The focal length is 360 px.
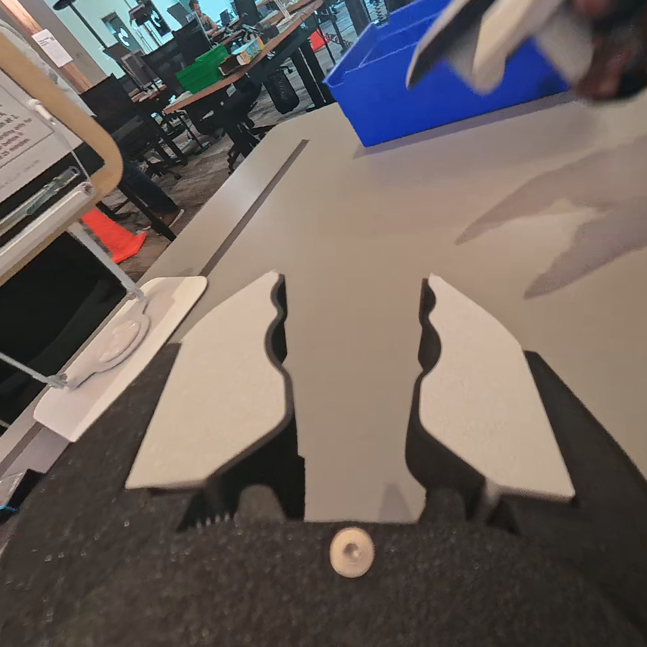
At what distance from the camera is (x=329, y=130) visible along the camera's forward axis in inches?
24.88

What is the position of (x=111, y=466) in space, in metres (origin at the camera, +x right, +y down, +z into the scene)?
(-0.036, 0.024, 0.068)

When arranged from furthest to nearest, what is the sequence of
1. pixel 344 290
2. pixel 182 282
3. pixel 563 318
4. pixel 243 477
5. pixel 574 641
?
pixel 182 282 → pixel 344 290 → pixel 563 318 → pixel 243 477 → pixel 574 641

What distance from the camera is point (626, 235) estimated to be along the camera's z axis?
224mm

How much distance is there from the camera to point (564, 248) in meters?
0.24

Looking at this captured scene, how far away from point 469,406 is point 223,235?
1.773ft

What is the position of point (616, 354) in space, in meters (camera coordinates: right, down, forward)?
(0.164, 0.017, 0.187)

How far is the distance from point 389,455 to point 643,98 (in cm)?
38.8

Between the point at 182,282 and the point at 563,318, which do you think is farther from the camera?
the point at 182,282

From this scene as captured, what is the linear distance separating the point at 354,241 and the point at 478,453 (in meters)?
0.34

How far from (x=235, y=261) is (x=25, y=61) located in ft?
0.91

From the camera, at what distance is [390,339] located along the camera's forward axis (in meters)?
0.28

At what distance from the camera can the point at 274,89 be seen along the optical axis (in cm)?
305.8

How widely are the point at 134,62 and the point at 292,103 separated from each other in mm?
2047

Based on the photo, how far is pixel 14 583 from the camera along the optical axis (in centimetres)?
5.5

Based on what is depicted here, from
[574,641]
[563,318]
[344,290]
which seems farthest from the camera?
[344,290]

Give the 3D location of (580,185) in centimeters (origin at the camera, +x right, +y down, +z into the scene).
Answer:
(21.2, -11.4, 27.0)

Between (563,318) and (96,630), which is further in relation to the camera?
(563,318)

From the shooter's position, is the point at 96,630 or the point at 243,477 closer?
the point at 96,630

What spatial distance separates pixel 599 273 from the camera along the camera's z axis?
218 millimetres

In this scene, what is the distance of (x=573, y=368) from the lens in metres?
0.20

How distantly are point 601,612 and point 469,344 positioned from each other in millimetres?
56

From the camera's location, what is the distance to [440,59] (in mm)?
228
